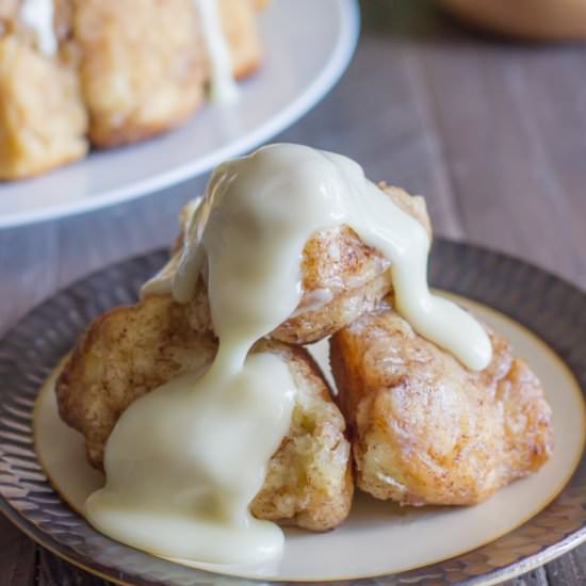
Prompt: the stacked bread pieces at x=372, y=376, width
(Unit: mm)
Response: 123

